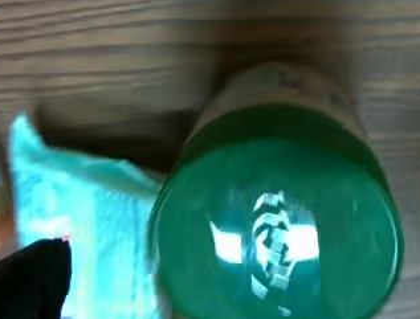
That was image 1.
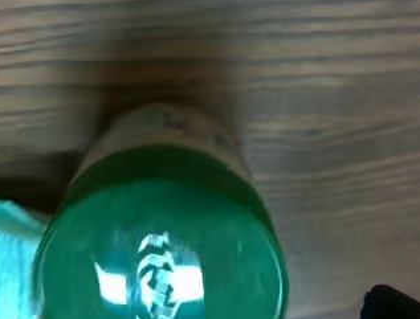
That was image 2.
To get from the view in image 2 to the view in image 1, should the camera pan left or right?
left
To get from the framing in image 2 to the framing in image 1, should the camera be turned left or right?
left
